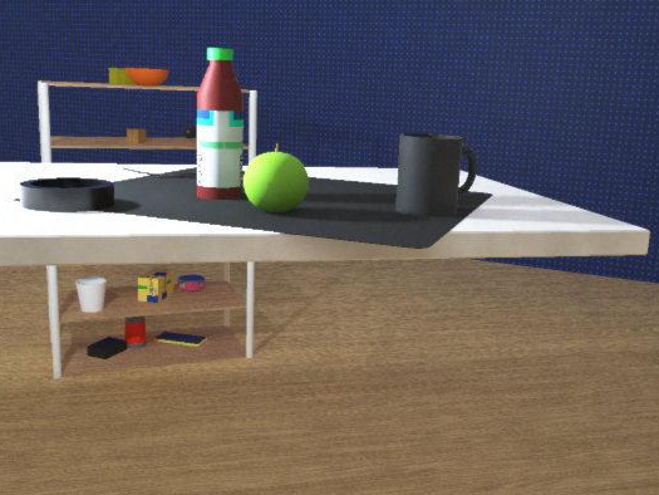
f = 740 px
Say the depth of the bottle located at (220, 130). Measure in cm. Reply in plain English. 88.2cm or so.
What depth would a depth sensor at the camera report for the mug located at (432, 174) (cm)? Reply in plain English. That's 83.3cm.
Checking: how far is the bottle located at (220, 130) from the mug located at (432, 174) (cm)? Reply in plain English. About 25.8cm.
